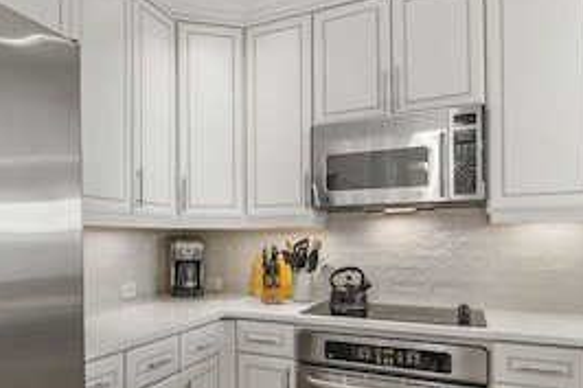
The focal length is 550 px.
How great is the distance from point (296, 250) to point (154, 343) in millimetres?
1140

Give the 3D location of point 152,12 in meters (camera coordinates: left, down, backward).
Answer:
(0.71, -0.89, -2.71)

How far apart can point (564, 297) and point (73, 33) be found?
2.44 metres

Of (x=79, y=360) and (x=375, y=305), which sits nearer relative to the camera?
(x=79, y=360)

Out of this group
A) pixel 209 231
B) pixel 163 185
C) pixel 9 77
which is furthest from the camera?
pixel 209 231

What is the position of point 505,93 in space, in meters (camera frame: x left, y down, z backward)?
(-0.87, -0.41, -2.64)

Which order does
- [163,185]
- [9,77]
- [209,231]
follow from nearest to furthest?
[9,77] < [163,185] < [209,231]

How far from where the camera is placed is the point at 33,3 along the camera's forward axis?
1.87m

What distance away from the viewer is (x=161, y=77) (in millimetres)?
2731

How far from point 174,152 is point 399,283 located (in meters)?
1.37

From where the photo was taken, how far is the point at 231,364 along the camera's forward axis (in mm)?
2542

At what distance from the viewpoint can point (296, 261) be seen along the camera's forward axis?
9.73 feet

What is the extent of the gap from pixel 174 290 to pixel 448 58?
72.0 inches

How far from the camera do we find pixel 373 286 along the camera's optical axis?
3040mm

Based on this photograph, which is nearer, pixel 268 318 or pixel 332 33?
pixel 268 318

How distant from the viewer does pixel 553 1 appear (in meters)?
2.61

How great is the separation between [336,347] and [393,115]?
113 cm

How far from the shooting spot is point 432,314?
263 centimetres

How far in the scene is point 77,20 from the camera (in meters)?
2.12

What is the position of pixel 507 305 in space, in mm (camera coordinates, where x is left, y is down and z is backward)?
(-988, 554, -2827)

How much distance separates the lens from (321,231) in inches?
126

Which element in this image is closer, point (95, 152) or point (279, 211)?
point (95, 152)

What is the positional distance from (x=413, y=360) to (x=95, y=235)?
1.57 metres
